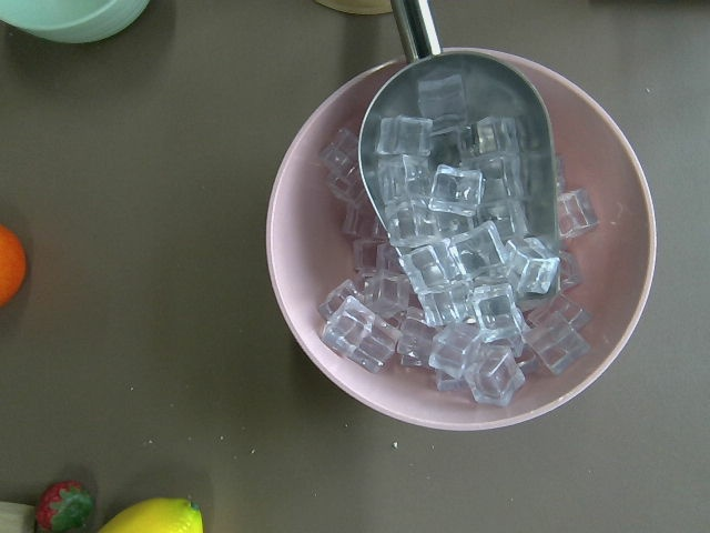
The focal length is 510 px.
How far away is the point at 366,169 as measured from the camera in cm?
27.7

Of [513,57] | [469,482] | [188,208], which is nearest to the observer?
[513,57]

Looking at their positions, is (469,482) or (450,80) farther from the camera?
(469,482)

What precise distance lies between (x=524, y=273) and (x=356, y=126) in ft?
0.42

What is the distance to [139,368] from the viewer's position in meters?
0.37

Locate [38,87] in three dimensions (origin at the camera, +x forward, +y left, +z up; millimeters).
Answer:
(392, 244, 136)

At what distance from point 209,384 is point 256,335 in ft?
0.16

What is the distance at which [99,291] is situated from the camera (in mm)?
373

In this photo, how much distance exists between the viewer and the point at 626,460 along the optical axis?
339 mm

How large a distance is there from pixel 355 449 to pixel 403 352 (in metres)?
0.09

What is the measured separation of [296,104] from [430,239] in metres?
0.17

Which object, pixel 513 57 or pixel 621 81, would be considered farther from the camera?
pixel 621 81

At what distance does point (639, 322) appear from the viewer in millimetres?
347

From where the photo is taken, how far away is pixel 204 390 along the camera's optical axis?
0.36 metres

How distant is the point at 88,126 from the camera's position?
386 mm

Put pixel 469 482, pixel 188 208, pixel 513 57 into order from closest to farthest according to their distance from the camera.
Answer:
1. pixel 513 57
2. pixel 469 482
3. pixel 188 208

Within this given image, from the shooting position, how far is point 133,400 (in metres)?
0.36

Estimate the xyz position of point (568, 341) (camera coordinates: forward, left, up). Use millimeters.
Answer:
(276, -114, -41)

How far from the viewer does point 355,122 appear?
0.986 feet

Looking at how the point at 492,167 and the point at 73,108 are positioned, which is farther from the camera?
the point at 73,108

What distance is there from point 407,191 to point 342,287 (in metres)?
0.07

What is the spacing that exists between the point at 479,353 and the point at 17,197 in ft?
1.16

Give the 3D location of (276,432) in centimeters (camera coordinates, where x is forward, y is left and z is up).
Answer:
(35.5, 5.5, -11.6)
